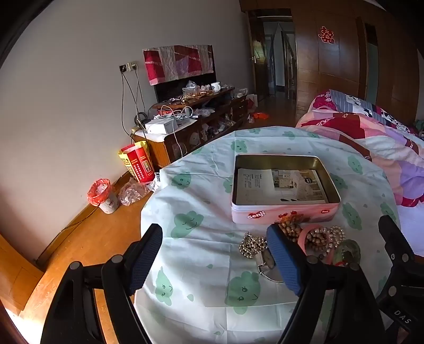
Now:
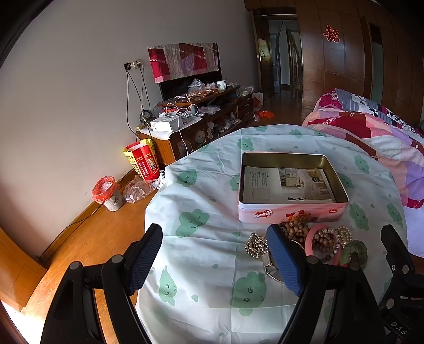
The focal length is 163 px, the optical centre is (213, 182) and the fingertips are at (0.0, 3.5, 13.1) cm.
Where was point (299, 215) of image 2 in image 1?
[291, 215]
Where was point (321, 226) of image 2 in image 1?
[314, 226]
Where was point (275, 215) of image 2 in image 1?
[268, 216]
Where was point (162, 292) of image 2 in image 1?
[158, 292]
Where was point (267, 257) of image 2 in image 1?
[260, 257]
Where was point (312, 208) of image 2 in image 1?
[305, 209]
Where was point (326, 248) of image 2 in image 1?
[318, 248]
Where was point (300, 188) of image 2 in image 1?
[293, 189]
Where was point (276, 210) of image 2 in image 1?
[269, 211]
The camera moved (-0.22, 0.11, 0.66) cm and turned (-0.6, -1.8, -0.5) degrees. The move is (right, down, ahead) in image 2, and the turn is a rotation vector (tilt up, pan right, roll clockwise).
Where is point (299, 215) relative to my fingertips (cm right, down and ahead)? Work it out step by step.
Same point in image 1: (291, 215)
Lens distortion: too large to triangulate
Depth by eye ≈ 23.6 cm
Right of the camera ≈ 13.9 cm
Down from the camera ≈ 5.4 cm
Offset = (right, down, depth) - fingertips = (13.9, 5.4, 23.6) - (0.0, 3.5, 13.1) = (13.9, 1.9, 10.5) cm
Between the fingers? no
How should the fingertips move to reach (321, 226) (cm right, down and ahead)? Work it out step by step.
Same point in image 1: (314, 226)
Lens distortion: too large to triangulate
Depth by eye ≈ 20.6 cm
Right of the camera ≈ 16.8 cm
Down from the camera ≈ 6.8 cm
Offset = (right, down, depth) - fingertips = (16.8, 6.8, 20.6) - (0.0, 3.5, 13.1) = (16.8, 3.3, 7.5) cm
Between the fingers? no
